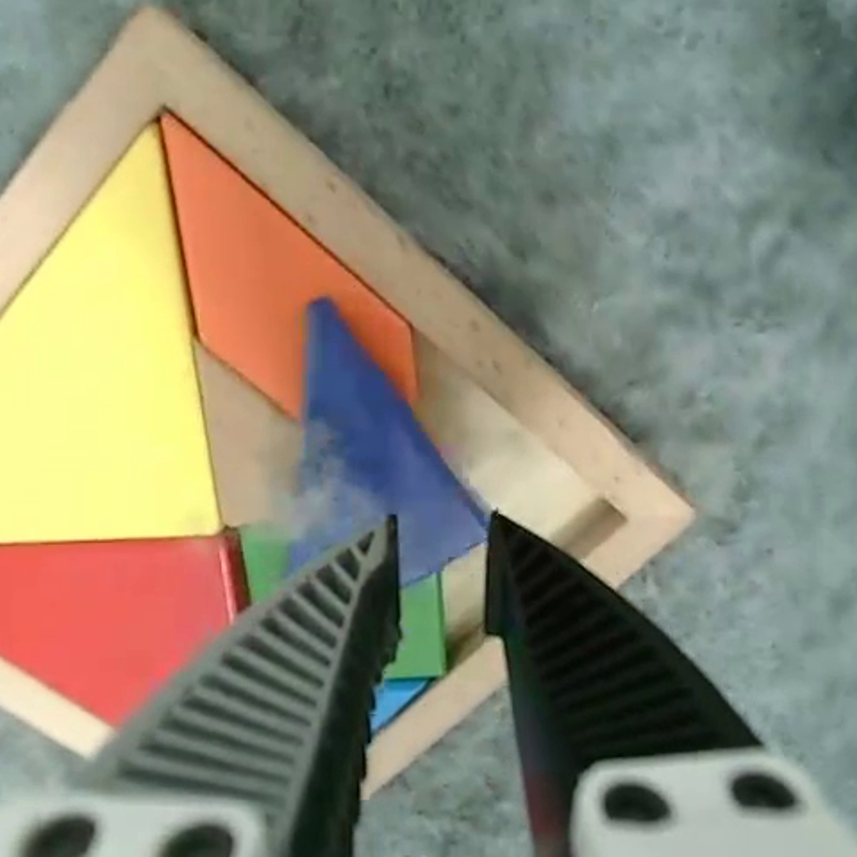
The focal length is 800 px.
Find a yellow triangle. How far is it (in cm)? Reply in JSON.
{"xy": [81, 393], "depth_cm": 13.1}
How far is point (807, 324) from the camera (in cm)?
13.3
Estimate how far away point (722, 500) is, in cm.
14.7
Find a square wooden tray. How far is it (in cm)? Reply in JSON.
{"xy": [534, 384], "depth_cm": 13.6}
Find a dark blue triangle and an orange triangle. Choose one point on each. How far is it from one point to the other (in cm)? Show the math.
Dark blue triangle: at (363, 438), depth ≈ 13.4 cm
Orange triangle: at (266, 270), depth ≈ 12.3 cm
Gap in the image plane ≈ 2.9 cm
Depth gap = 13.4 - 12.3 = 1.1 cm
Distance = √(gap in the image plane² + depth gap²) = √(2.9² + 1.1²) = 3.1 cm
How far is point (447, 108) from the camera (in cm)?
12.0
